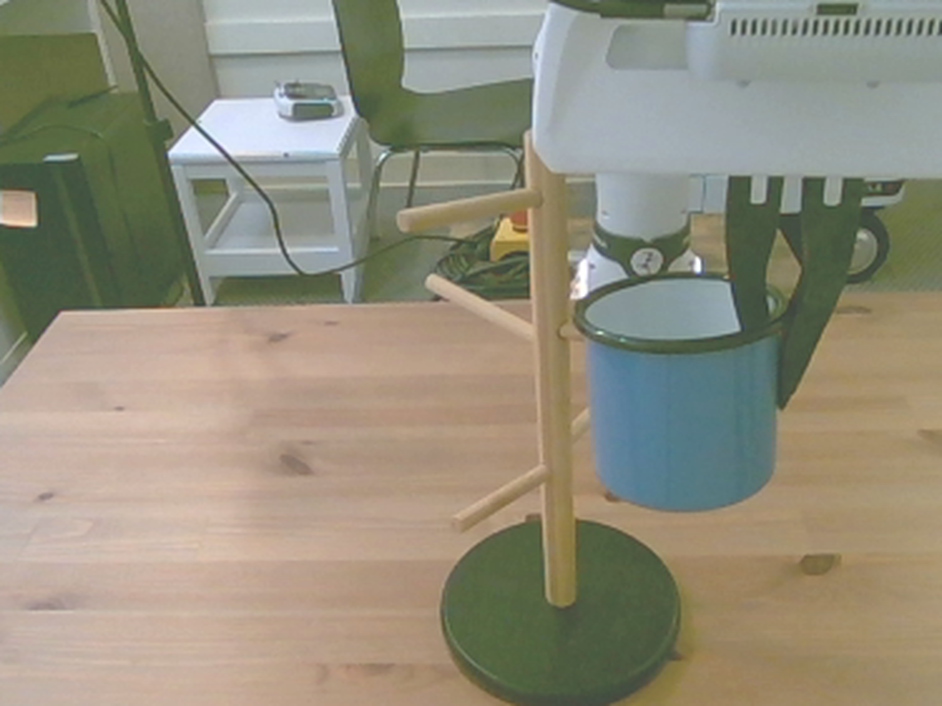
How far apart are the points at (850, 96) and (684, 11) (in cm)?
6.7
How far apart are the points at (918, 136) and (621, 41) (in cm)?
11.2
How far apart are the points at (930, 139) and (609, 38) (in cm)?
12.1
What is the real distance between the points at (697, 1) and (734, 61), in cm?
2.7
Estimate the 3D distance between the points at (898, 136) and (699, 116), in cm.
7.1
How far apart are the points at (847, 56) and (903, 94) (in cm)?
2.4
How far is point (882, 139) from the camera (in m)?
0.351
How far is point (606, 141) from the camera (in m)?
0.368
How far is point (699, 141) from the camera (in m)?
0.362
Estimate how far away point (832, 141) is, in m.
0.354
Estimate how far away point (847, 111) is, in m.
0.349
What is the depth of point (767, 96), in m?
0.352
